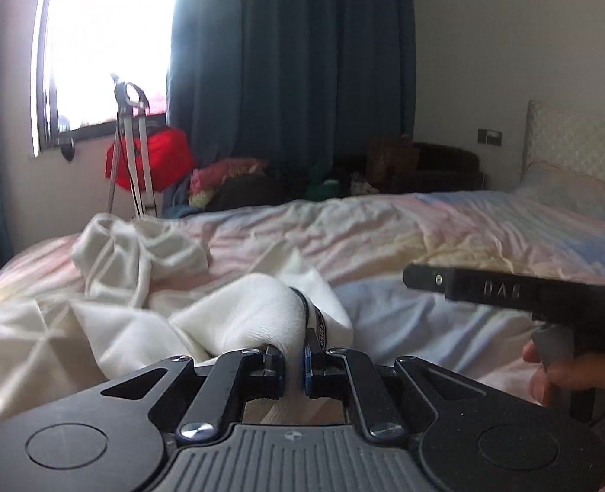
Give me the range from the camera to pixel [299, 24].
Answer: approximately 147.1 centimeters
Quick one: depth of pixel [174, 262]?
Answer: approximately 45.2 centimeters
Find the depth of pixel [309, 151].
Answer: approximately 176.9 centimeters
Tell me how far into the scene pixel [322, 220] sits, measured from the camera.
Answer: approximately 69.4 centimeters
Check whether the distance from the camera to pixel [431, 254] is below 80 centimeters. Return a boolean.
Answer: true
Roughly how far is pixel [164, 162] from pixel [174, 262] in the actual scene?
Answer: approximately 96.5 centimeters
